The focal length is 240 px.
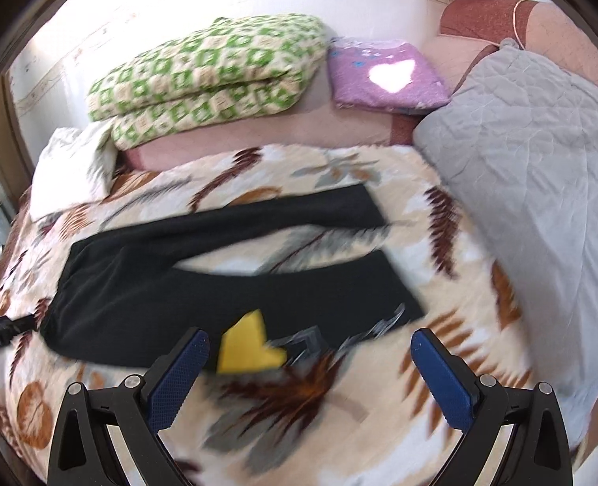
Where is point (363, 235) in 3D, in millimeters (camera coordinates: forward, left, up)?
(314, -85, 10)

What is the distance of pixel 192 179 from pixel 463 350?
0.542 m

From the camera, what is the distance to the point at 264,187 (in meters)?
0.416

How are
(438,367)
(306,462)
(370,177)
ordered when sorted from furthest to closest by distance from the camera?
(370,177)
(306,462)
(438,367)

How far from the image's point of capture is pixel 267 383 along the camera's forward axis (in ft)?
0.641

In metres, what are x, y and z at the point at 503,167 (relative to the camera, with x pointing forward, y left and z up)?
(0.239, -0.284, 0.112)

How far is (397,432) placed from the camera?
5.66 inches

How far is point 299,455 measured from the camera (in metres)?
0.142

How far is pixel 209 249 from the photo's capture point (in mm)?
316

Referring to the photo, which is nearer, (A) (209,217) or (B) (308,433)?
(B) (308,433)

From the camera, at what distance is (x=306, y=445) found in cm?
14.8

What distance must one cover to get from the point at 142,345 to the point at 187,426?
10.6 centimetres

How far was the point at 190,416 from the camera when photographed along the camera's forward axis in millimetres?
169

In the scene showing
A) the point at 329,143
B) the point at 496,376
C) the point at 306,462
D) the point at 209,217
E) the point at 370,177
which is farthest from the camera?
the point at 329,143

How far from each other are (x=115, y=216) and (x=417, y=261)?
1.851 feet

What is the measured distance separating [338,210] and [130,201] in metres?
0.449

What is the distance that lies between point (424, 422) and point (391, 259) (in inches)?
7.52

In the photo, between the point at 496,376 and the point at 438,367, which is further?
the point at 496,376

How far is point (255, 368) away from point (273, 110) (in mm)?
431

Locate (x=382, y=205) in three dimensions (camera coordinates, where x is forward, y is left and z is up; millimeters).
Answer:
(356, -128, 60)

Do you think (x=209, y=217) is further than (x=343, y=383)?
Yes

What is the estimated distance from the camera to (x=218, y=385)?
19.4cm

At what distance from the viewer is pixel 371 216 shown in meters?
0.317
